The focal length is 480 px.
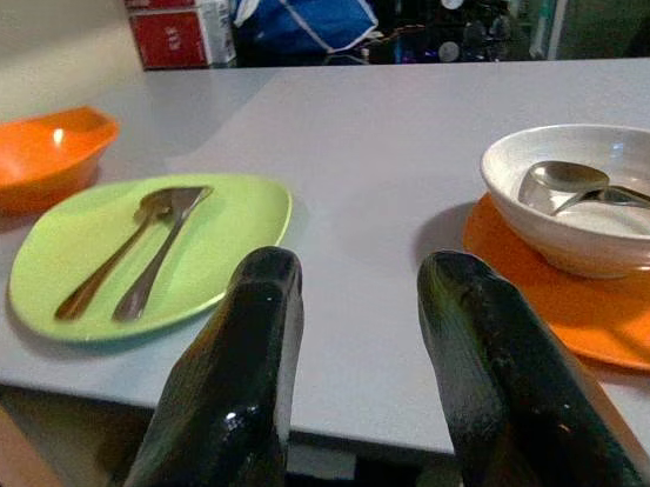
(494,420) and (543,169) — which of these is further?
(543,169)

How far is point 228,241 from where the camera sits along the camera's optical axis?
1.177 ft

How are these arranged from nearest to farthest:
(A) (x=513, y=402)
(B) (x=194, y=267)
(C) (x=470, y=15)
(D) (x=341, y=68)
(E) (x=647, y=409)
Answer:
(A) (x=513, y=402) < (E) (x=647, y=409) < (B) (x=194, y=267) < (D) (x=341, y=68) < (C) (x=470, y=15)

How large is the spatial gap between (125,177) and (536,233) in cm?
40.2

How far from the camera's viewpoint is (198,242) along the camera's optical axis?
0.364 m

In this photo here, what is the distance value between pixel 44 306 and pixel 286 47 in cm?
72.3

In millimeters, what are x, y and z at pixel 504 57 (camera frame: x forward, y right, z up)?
(944, 360, 373)

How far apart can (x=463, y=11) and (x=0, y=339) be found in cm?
101.1

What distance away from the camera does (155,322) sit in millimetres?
291

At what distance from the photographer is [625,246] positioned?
247 mm

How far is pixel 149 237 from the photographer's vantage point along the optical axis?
37.9cm

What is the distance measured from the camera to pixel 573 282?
29.1 cm

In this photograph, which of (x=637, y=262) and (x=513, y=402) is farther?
(x=637, y=262)

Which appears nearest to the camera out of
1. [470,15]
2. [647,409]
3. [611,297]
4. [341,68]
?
[647,409]

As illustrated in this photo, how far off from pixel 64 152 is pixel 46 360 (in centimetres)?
29.5

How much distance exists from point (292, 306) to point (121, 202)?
0.401m

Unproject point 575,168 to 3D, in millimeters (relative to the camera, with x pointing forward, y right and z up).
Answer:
(318, 168, 50)

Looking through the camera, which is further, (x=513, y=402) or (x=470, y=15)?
(x=470, y=15)

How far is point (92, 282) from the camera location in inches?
13.13

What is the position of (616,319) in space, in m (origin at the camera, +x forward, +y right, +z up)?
(0.265, 0.162, -0.042)

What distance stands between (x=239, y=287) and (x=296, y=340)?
0.57 inches

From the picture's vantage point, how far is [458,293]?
0.080m

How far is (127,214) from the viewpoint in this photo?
0.418 metres
